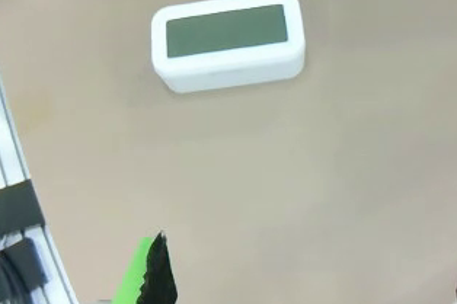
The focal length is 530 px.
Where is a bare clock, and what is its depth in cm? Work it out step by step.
Position in the image: (227, 40)
Edge pixels: (151, 52), (302, 32)
Apparent size = sqrt((302 - 151)^2 + (52 - 32)^2) = 152 px
Real size ≈ 12.4 cm
Depth = focal length * real size / apparent size = 530 * 12.4 / 152 = 43.2 cm
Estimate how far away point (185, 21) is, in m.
0.43
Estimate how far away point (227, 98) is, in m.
0.44
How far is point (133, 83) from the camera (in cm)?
46.0
